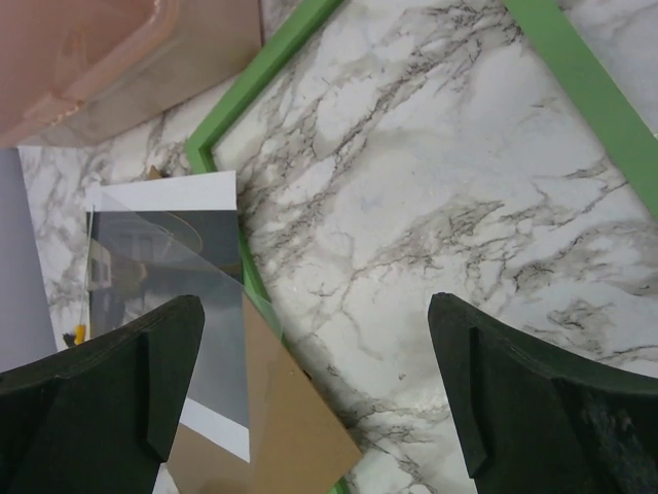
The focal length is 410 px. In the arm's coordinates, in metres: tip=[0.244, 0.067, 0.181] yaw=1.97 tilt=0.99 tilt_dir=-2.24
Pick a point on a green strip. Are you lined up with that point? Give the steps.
Green strip: at (629, 143)
Spot straight below the gripper: (468, 265)
Offset right in the image ~ 0.093 m
Offset up in the image ~ 0.074 m
Image right, in the arm's axes = (cos(yaw), sin(yaw)) = (cos(1.97), sin(1.97)) = (-0.389, 0.921)
Image up, in the arm's axes = (-sin(yaw), cos(yaw)) = (-0.921, -0.389)
Move = offset right * image right + offset up * image up = 0.093 * (-0.389, 0.921) + 0.074 * (-0.921, -0.389) = (-0.104, 0.057) m
Goal = tip + move = (0.244, 0.067) + (-0.104, 0.057) = (0.140, 0.124) m
Distance to move = sqrt((-0.104)**2 + 0.057**2) = 0.119 m
Lined up (within 0.02 m)? 0.119 >= 0.02, so no
